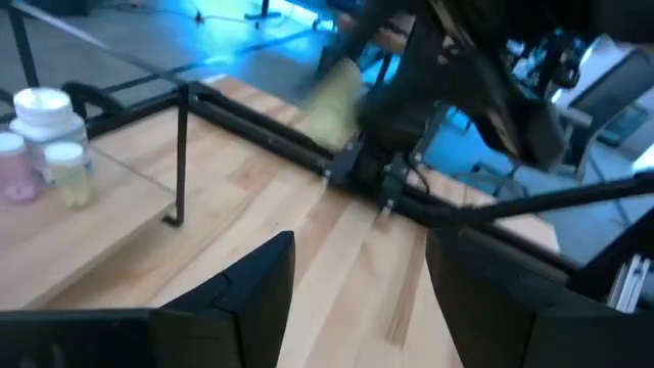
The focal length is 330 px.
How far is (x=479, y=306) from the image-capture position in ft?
0.25

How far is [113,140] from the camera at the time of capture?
470mm

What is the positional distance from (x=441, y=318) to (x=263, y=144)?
0.38 meters

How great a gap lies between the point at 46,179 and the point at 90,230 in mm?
74

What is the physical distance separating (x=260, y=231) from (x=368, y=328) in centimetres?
17.4

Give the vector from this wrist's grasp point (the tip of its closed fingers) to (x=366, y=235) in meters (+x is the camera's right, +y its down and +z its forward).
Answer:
(0.041, 0.050, 0.362)

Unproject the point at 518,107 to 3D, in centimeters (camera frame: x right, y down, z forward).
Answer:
(9.6, -4.1, 16.8)

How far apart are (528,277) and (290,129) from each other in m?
0.56

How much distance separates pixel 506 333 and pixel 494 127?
0.14 meters

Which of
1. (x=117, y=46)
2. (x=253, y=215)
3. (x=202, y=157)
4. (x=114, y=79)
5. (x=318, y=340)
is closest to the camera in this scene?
(x=318, y=340)

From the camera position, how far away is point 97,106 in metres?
0.48

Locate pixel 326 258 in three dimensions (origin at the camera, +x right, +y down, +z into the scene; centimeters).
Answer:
(-0.5, 8.9, 41.8)

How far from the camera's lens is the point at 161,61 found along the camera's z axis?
247.1cm

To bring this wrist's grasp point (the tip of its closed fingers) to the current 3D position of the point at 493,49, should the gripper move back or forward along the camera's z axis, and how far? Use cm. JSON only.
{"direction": "forward", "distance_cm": 4.7}

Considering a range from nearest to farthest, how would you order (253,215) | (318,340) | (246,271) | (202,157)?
(246,271), (318,340), (253,215), (202,157)

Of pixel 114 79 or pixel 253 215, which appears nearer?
pixel 253 215

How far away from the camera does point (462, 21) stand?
0.516 feet

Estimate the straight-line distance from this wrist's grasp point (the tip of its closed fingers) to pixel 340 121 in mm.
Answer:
78

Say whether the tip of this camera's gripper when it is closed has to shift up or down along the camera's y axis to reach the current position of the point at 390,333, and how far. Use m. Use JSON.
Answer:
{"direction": "down", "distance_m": 0.141}

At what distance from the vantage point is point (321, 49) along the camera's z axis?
3.79 m

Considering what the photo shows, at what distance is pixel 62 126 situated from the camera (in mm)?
306

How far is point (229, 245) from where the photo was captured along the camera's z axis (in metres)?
0.39

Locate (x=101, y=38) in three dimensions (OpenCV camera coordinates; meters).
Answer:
(-1.736, -1.131, 2.487)

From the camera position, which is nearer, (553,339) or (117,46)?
(553,339)

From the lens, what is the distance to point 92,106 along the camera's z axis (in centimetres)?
48.1

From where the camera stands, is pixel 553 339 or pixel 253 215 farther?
pixel 253 215

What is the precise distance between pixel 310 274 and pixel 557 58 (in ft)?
4.96
